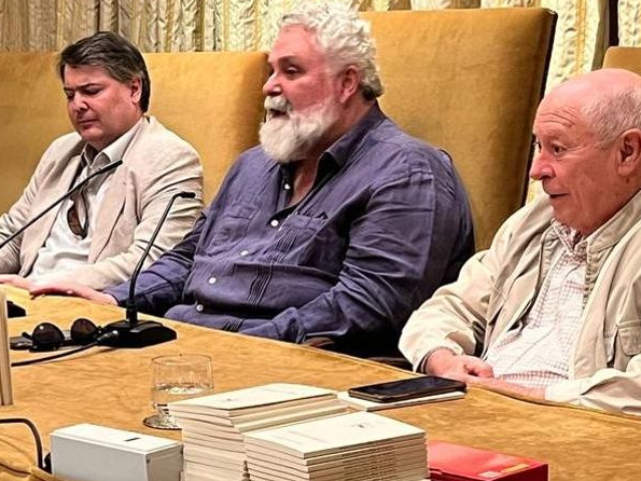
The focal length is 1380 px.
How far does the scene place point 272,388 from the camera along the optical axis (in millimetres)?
1569

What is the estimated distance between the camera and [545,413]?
176 centimetres

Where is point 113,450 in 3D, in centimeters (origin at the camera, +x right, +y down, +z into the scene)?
(-21, 22, 143)

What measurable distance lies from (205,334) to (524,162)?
2.98 ft

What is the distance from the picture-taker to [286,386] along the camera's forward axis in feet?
5.23

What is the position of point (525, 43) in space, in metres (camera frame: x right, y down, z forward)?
(0.42, -0.40, 2.86)

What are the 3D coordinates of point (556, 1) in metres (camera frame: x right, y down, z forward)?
(0.54, -0.55, 3.21)

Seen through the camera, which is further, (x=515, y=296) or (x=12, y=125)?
(x=12, y=125)

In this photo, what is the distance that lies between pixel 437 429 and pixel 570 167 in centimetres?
76

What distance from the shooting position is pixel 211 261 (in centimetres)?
293

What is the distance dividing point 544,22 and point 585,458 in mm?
1470

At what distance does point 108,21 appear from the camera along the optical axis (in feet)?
15.1

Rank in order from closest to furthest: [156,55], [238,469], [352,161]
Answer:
[238,469], [352,161], [156,55]

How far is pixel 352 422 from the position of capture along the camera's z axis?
142cm

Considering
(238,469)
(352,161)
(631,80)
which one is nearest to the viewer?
(238,469)

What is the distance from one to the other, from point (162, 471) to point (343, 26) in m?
1.70

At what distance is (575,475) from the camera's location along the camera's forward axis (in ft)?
4.93

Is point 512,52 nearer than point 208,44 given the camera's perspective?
Yes

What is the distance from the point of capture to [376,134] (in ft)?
9.28

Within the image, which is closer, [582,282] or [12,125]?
[582,282]

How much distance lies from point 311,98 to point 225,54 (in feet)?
2.33

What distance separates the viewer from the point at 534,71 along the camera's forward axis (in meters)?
2.86

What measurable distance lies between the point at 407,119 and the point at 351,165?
277 millimetres
